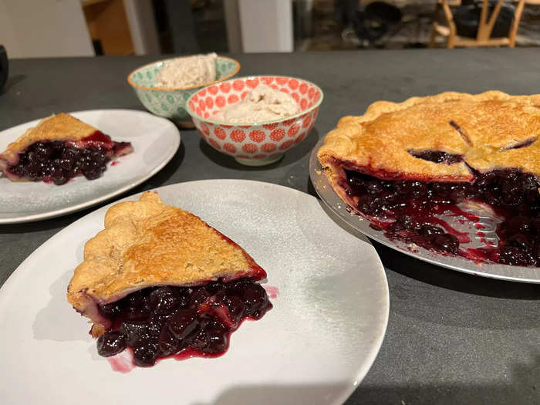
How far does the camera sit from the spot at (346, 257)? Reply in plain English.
Depth: 330 mm.

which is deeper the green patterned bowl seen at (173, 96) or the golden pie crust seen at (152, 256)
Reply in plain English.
The green patterned bowl is farther.

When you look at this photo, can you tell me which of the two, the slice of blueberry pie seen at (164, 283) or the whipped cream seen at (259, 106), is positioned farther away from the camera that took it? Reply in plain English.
My answer is the whipped cream.

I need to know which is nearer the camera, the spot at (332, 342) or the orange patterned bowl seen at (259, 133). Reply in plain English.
Should be the spot at (332, 342).

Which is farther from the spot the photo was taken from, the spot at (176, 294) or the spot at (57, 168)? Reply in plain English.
I think the spot at (57, 168).

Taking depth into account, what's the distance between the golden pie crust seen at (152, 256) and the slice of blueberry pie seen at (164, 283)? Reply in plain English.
My estimate is 21 mm.

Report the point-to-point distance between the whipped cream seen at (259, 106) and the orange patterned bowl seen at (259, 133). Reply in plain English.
Roughly 42 mm in a straight line.

